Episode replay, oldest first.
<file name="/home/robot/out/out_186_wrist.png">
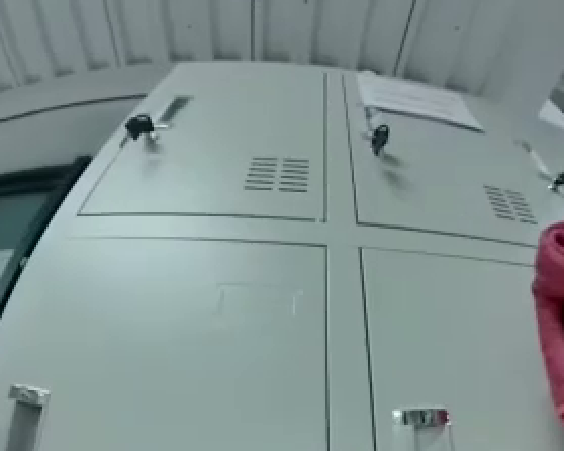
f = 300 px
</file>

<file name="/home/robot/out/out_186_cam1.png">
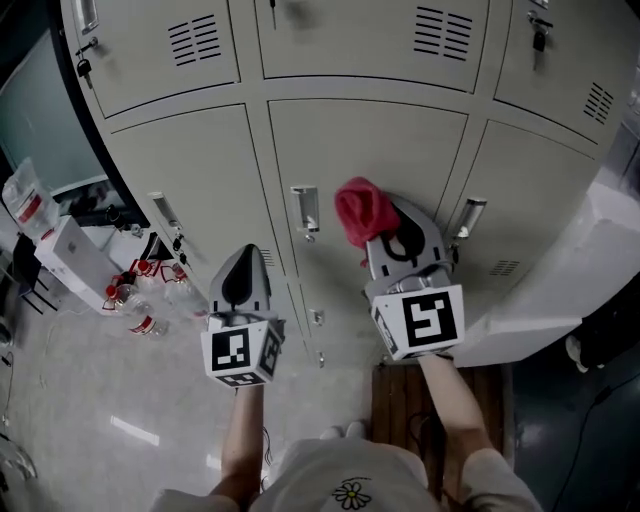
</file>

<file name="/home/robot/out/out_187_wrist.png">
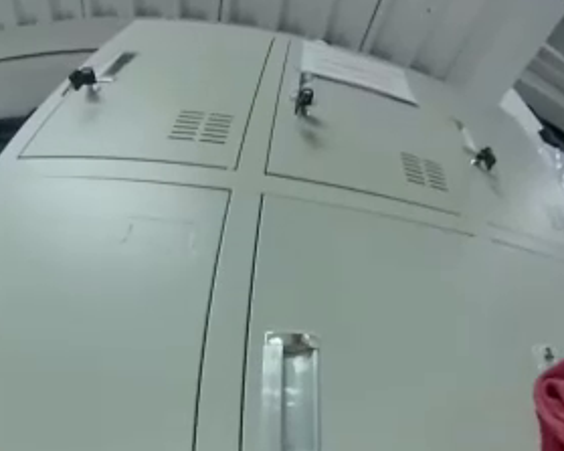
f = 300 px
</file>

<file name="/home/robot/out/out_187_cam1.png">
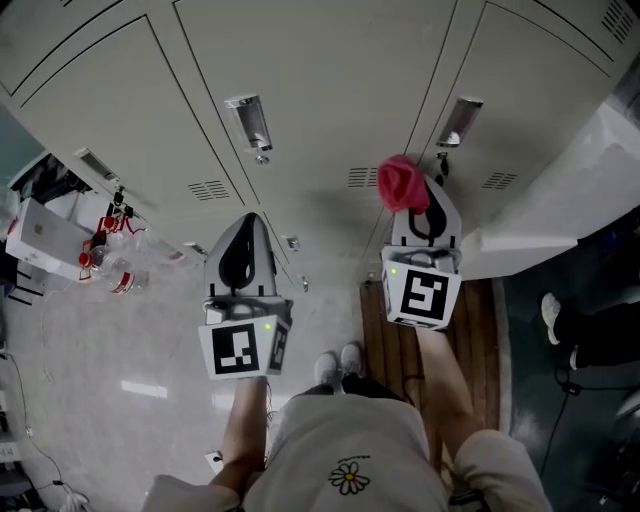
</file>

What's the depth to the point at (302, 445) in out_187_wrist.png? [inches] Roughly 6.8 inches
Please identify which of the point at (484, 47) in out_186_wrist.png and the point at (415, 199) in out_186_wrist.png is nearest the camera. The point at (415, 199) in out_186_wrist.png
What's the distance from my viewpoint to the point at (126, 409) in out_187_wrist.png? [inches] Roughly 7.0 inches
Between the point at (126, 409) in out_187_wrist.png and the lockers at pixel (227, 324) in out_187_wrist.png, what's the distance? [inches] Roughly 3.8 inches
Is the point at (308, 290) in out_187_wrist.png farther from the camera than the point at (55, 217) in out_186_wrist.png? No
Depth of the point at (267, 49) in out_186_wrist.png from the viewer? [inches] Roughly 62.0 inches
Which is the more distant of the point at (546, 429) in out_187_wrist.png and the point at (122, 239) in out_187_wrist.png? The point at (122, 239) in out_187_wrist.png
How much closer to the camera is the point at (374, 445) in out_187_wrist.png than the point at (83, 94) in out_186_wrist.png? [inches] 57.5 inches
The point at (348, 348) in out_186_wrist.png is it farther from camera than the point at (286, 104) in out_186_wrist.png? No
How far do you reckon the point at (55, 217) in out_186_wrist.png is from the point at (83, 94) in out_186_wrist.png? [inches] Roughly 68.8 inches
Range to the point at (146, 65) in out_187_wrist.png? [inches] Roughly 18.6 inches
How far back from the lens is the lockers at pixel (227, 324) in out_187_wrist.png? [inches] Roughly 8.9 inches
